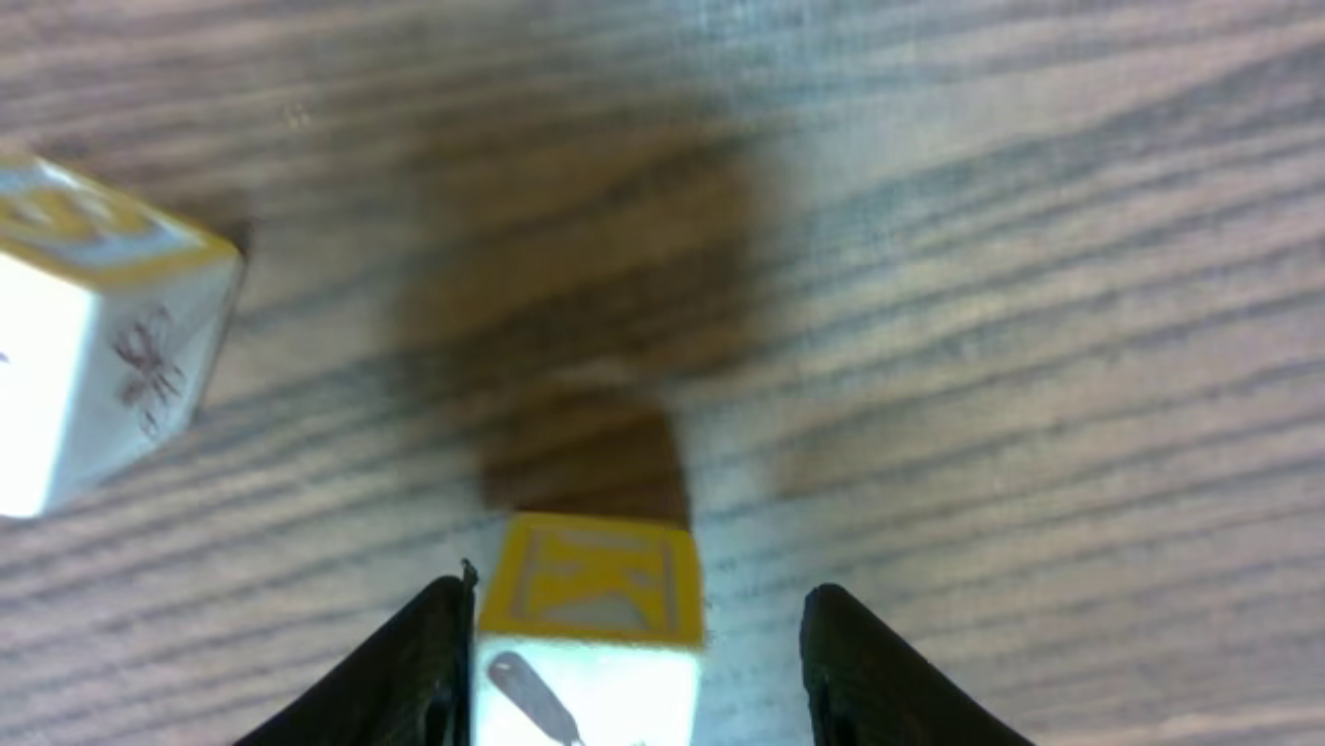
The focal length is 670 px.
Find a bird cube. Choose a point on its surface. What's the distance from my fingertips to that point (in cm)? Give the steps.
Where the fingertips would meet: pixel (654, 617), depth: about 9.5 cm
Bird cube: pixel (591, 620), depth: about 8.4 cm
Forward = object depth - fingertip depth = 8.4 - 9.5 = -1.1 cm
Right of the fingertips: about -0.8 cm
Down from the fingertips: about -0.3 cm
Straight-line distance = sqrt(forward^2 + right^2 + down^2) = sqrt((-1.1)^2 + (-0.8)^2 + (-0.3)^2) = 1.4 cm
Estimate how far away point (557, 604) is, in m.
0.09
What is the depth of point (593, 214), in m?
0.10
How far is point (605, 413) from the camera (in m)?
0.11
